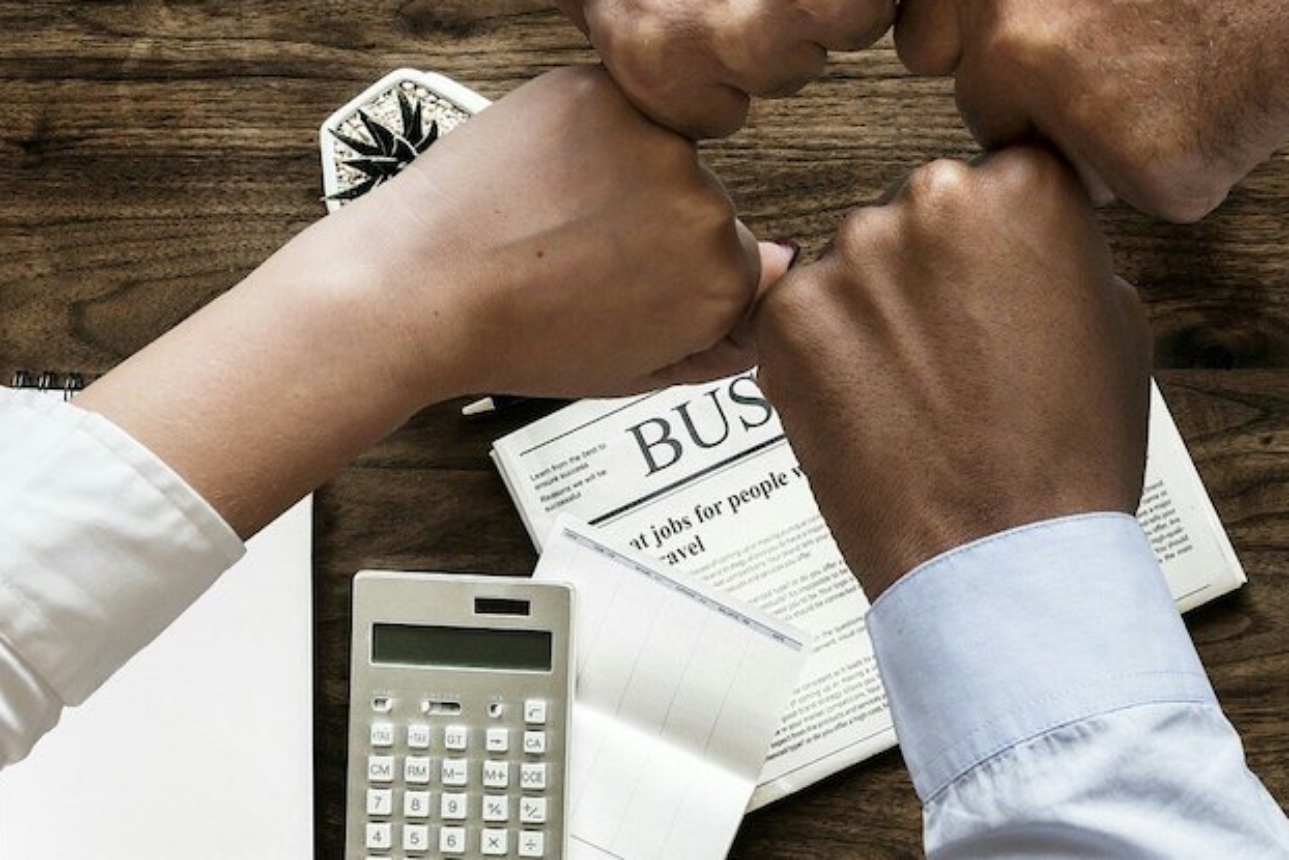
What is the distance between the camera and the white shirt cuff at (x=44, y=533)? Round it. 95 cm
Farther one, the newspaper at (x=784, y=546) or the blue shirt cuff at (x=1026, y=641)? the newspaper
